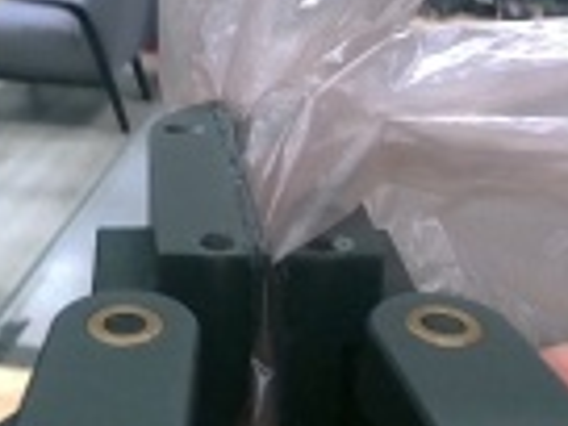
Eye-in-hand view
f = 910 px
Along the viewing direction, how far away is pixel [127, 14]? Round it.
approx. 372cm

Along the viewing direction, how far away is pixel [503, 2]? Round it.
approx. 189cm

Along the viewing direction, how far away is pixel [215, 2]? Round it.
approx. 14cm

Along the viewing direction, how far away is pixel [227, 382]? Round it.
approx. 9cm

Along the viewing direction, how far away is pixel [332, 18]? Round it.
approx. 13cm

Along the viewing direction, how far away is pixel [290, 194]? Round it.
approx. 10cm

